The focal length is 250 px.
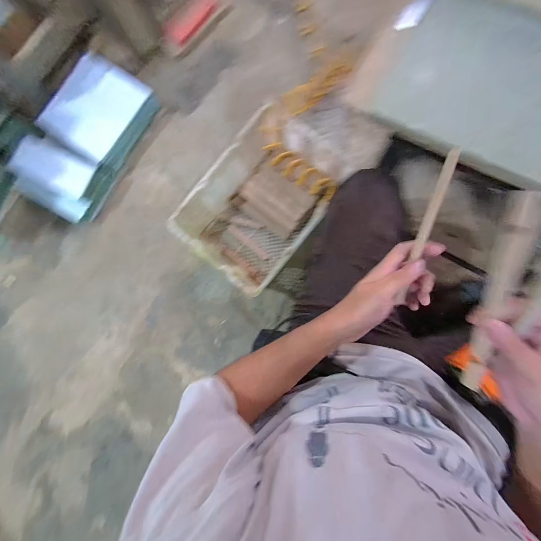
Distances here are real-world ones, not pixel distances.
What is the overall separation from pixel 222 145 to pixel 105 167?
1.440ft

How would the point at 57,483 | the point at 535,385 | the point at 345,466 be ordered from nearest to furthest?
the point at 345,466 < the point at 535,385 < the point at 57,483

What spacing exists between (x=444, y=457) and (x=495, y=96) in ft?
1.779

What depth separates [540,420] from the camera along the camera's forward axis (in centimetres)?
24.4

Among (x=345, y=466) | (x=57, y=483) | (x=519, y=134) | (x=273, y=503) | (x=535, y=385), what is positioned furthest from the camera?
(x=57, y=483)

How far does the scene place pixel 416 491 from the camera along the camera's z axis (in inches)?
8.24

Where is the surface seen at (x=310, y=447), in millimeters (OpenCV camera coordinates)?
(36, 157, 219)

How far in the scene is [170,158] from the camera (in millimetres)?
938

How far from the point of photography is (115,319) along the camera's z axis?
897 mm

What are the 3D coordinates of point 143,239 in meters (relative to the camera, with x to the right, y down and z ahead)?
(-0.476, -0.117, 0.921)

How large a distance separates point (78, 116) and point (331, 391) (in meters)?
1.205

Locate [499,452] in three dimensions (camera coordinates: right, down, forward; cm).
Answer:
(32.6, 25.9, 35.1)

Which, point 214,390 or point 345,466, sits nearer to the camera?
point 345,466

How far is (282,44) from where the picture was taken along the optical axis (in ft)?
3.065

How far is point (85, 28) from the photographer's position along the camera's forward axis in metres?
0.895

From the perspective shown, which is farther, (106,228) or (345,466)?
(106,228)

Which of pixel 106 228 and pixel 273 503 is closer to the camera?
pixel 273 503

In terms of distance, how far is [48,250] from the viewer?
3.319 feet

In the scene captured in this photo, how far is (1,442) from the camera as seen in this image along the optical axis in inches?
35.39

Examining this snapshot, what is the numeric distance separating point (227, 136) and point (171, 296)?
0.609 m

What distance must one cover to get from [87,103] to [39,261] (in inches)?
25.28

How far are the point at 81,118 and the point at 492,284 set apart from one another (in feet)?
4.131

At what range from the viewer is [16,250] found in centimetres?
101.2
